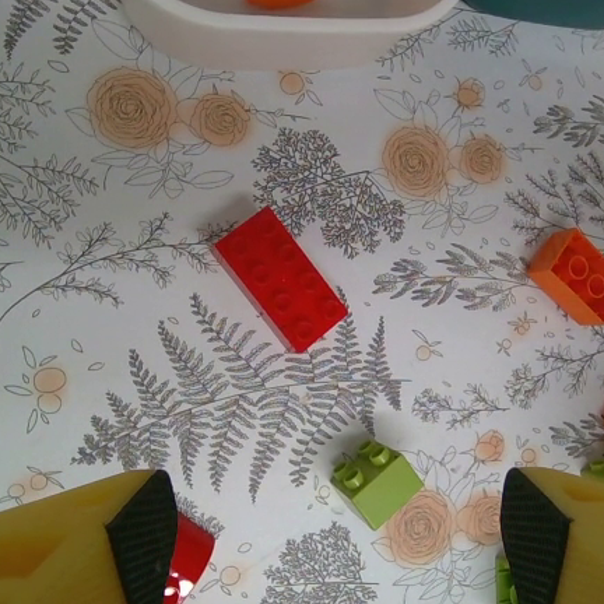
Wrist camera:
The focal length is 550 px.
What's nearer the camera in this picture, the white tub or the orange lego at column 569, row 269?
The white tub is the nearer one.

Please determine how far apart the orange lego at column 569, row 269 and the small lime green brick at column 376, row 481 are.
It comes to 157 mm.

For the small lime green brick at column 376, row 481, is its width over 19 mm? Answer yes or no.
yes

